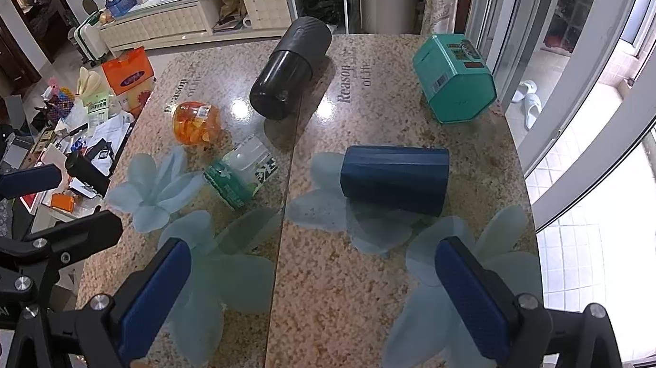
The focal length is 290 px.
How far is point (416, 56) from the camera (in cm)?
39.7
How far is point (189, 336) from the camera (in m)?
0.280
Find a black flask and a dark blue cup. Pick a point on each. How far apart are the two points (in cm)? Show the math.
Black flask: at (285, 78), depth ≈ 40.3 cm
Dark blue cup: at (394, 179), depth ≈ 29.9 cm
Difference across the image ≈ 18.4 cm
Depth difference = 40.3 − 29.9 = 10.4 cm
Straight-line distance = √(difference across the image² + depth difference²) = √(18.4² + 10.4²) = 21.1 cm
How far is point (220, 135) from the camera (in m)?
0.442
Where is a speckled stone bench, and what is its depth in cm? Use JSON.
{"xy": [335, 282], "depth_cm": 30.3}
